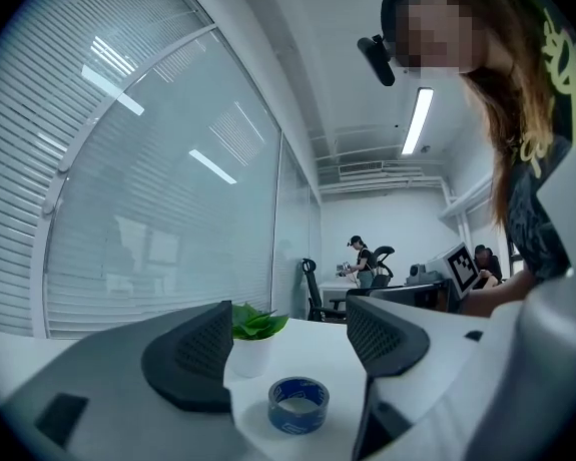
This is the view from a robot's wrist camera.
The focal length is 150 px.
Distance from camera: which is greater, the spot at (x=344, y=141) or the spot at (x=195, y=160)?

The spot at (x=344, y=141)

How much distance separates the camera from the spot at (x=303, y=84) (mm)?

1706 mm

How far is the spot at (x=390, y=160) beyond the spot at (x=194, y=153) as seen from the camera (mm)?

2154 mm

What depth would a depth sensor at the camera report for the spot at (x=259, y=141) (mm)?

1009 mm

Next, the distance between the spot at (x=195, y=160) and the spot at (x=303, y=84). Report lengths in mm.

2340 mm

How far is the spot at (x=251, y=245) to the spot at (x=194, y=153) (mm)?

565 mm

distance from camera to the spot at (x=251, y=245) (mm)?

878 mm

